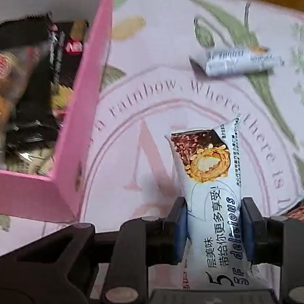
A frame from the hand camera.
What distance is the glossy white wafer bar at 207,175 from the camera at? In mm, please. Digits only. 141
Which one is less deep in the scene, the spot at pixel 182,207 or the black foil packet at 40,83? spot at pixel 182,207
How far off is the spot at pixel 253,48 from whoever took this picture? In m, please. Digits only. 0.326
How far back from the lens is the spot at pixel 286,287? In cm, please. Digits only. 6.2
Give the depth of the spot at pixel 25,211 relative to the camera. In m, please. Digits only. 0.230
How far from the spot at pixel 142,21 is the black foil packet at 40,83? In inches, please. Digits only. 7.5
